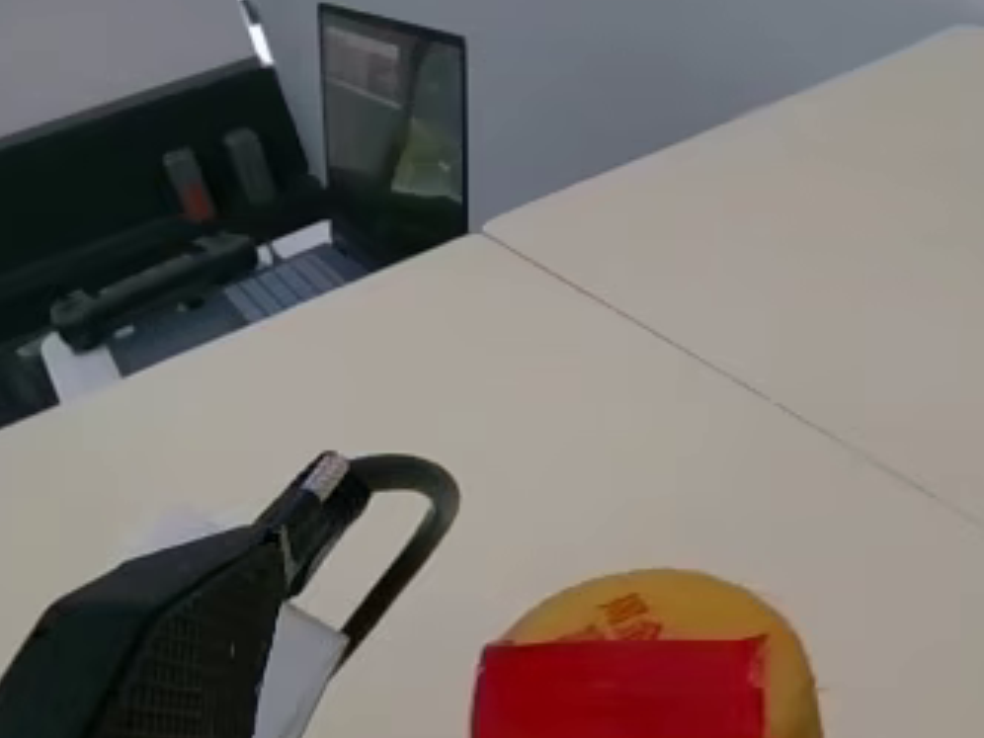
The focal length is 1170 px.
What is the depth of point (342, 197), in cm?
102.1
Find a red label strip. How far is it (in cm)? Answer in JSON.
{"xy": [662, 695], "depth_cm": 8.9}
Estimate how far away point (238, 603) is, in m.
0.087
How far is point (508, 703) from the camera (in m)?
0.092
